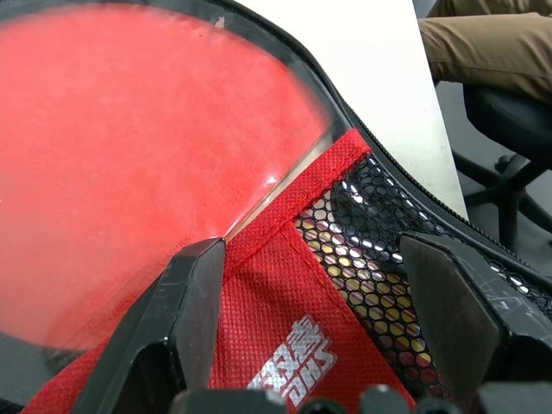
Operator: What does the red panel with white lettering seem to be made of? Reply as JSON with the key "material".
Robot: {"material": "fabric"}
Operator: Looking at this photo, what's the depth of the spot at pixel (x=234, y=195), in centimeters? Number only.
Robot: 12.1
Operator: distance camera the spot at pixel (x=103, y=139)
In centimeters, please. Number only.
Robot: 11.9
Operator: Tell me the distance from the viewpoint to the table tennis paddle at (x=130, y=155). In centimeters, please. Number only.
Robot: 11.9
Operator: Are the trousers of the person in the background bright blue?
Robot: No, the trousers are brown.
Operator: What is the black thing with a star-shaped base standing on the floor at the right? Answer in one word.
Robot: Chair
Operator: Could you check if the spot at pixel (x=175, y=88) is closer to the camera than 7 centimeters? True or false?
Robot: false
